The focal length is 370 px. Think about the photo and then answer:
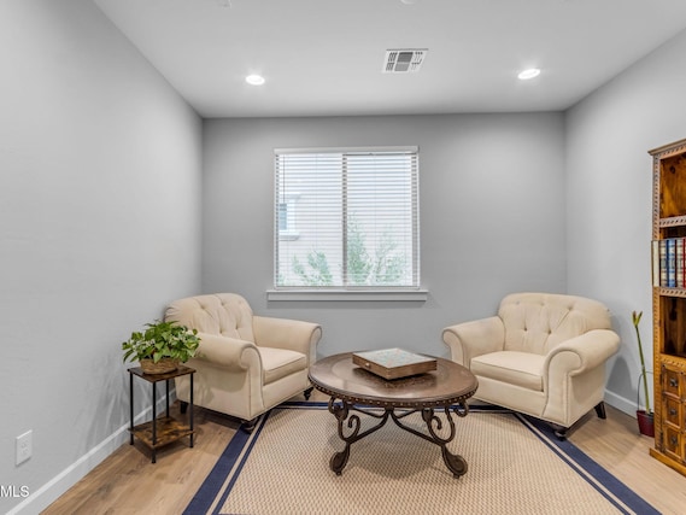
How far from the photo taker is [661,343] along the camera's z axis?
229 cm

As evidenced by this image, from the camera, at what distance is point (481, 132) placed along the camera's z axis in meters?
3.69

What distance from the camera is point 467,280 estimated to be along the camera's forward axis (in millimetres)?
3662

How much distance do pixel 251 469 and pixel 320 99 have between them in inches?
115

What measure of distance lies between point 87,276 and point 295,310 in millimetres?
1947

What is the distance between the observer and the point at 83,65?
6.53ft

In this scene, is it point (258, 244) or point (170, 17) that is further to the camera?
point (258, 244)

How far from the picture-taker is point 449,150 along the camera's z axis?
12.1 ft

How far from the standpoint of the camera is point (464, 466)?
2.08 metres

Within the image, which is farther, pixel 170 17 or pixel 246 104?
pixel 246 104

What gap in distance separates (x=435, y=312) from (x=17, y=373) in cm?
314

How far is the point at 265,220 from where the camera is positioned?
12.1 feet

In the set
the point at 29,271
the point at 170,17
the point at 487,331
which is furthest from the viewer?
the point at 487,331

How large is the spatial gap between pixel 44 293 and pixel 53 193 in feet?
1.64

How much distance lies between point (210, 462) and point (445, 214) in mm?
2885

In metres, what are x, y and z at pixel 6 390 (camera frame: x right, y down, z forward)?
(-1.44, 0.57, 1.51)

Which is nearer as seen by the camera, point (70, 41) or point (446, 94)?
point (70, 41)

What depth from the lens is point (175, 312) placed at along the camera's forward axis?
2.74 meters

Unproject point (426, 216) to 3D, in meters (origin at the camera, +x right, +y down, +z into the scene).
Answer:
(0.82, -0.41, 3.68)

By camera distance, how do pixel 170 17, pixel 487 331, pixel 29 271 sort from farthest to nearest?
pixel 487 331 → pixel 170 17 → pixel 29 271

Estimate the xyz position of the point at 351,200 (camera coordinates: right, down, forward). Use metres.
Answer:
(0.08, -0.58, 3.72)

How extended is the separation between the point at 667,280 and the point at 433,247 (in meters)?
1.77

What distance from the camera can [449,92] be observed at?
3.23 meters
